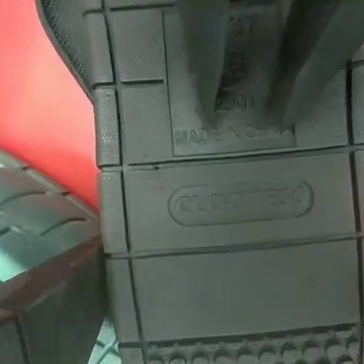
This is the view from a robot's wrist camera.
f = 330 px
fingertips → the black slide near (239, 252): 0.023 m.
